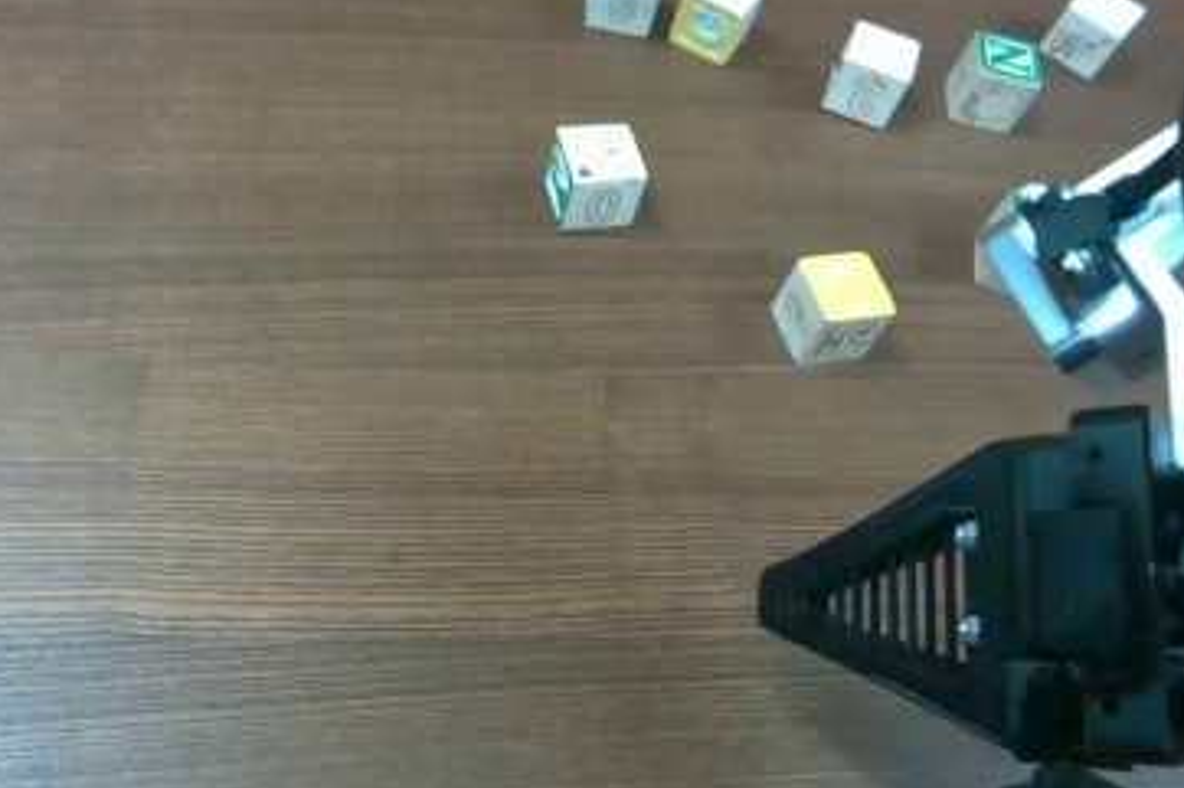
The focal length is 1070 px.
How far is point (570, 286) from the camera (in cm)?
41.4
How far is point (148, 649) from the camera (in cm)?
32.0
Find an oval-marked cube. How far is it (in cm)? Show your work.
Position in the image: (835, 308)
Opposite edges: (783, 330), (884, 284)
Size in the image = sqrt((884 - 783)^2 + (330 - 284)^2) = 111 px
True size: about 4.0 cm
Depth = focal length * true size / size in the image = 1070 * 4.0 / 111 = 38.6 cm
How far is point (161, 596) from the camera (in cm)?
32.9
